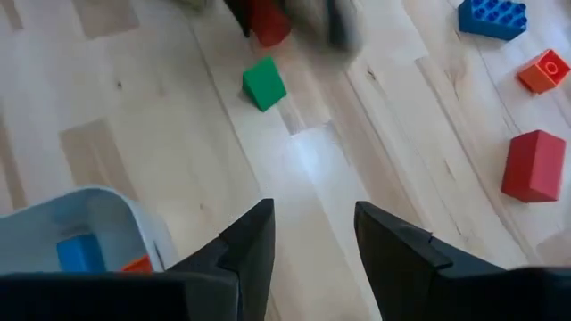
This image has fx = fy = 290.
(1) Can you measure the orange block at (542, 75) to the small green block at (262, 84)?
Solution: 28.6 cm
(2) check: width of the small green block at (262, 84) < 2 cm?
Solution: No
(3) What's the depth of the small green block at (262, 84) in this frame?
Solution: 25.4 cm
(4) How far is the orange block at (542, 75) from where the picture was taken?
Solution: 29.6 cm
